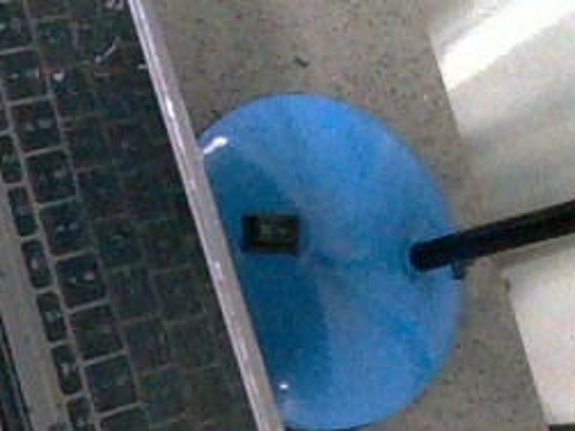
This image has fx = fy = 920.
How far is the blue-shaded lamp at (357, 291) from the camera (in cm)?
38.2
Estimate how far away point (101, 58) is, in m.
0.140
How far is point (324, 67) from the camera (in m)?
0.406
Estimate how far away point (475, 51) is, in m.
0.422
